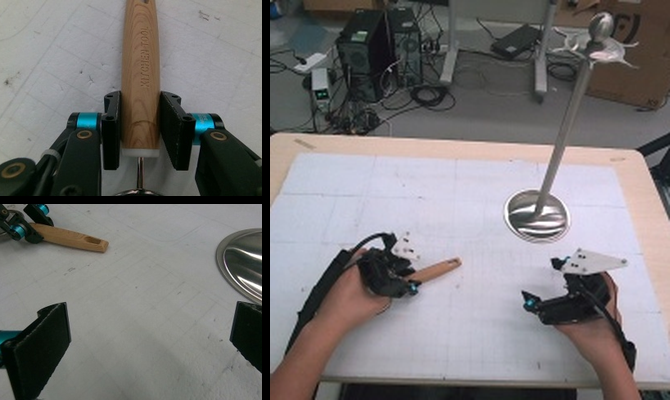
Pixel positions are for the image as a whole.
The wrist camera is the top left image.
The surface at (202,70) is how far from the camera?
11.6 centimeters
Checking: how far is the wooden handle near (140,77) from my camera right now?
8.5 centimeters
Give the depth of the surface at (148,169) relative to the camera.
10.1 centimeters
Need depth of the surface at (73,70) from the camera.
11.6 centimeters
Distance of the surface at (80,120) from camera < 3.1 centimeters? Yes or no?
no
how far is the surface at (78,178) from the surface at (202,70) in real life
10.0 centimeters
